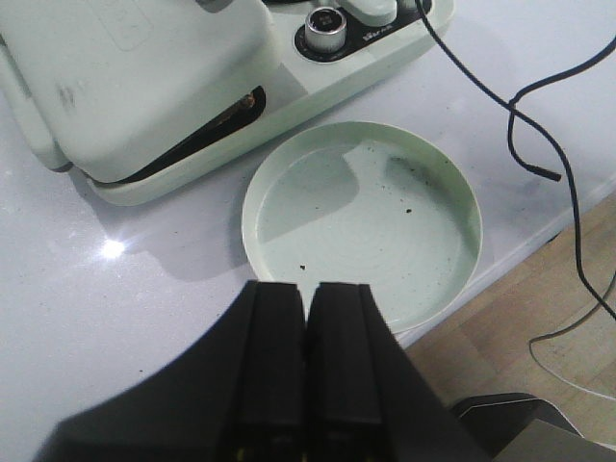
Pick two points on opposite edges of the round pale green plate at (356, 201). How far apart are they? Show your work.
True span ≈ 18.3 cm
Edge pixels: (249, 187), (477, 254)
Span in pixels = √((477 - 249)² + (254 - 187)²) = 238 px
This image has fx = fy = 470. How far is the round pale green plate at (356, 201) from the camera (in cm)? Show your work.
Distance = focal length · true span / span in pixels = 470 · 18.3 / 238 = 36.1 cm
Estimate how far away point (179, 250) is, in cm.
37.5
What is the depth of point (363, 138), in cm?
41.2
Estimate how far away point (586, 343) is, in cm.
111.5
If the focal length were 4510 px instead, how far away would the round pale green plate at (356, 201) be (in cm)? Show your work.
Distance = focal length · true span / span in pixels = 4510 · 18.3 / 238 = 346.8 cm
